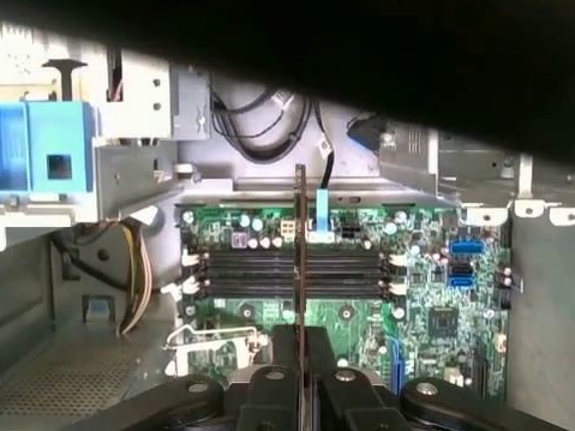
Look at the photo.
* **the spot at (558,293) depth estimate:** 30.0 cm.
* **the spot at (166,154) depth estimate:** 31.7 cm.
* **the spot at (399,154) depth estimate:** 28.3 cm.
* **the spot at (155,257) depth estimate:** 36.7 cm.
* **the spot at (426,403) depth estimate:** 10.8 cm.
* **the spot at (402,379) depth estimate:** 36.8 cm.
